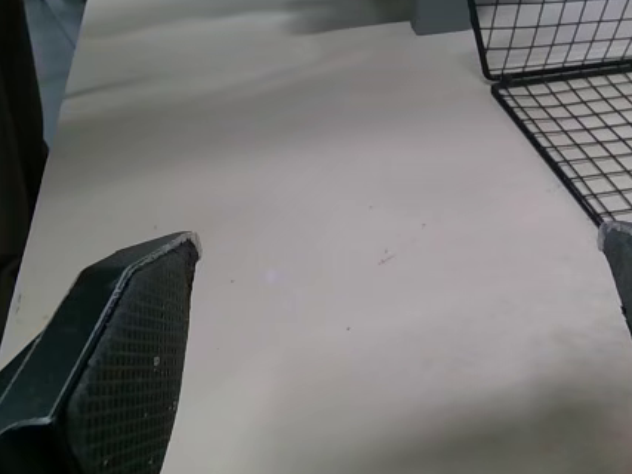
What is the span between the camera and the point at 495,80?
327 millimetres

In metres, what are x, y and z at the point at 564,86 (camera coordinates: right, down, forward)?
(0.141, -0.085, 0.322)

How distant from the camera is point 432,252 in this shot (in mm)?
229

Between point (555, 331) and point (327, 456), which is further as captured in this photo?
point (555, 331)

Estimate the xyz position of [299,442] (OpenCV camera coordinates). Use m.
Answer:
(-0.005, 0.059, 0.168)

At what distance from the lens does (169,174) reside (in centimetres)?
27.8

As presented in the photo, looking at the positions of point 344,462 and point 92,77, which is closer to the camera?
point 344,462

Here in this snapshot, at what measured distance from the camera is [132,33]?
16.18 inches

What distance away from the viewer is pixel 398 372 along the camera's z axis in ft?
0.610

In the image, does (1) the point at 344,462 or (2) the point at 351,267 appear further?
(2) the point at 351,267

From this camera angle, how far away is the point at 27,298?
22.6cm

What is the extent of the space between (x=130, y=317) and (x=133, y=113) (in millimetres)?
274

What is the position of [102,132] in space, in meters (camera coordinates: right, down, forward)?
(-0.113, -0.056, 0.314)

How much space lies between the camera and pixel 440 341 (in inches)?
7.67

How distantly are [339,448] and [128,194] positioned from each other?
159 millimetres

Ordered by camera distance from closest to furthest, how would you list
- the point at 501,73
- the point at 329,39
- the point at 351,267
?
the point at 351,267 < the point at 501,73 < the point at 329,39

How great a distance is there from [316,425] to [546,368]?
75 mm

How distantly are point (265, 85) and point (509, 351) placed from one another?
0.216 m

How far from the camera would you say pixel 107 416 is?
6.7 cm

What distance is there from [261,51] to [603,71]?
0.207 m

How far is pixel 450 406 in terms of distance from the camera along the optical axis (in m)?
0.175

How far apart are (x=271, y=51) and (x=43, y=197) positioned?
0.559 ft

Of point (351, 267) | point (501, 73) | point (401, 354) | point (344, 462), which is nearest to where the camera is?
point (344, 462)
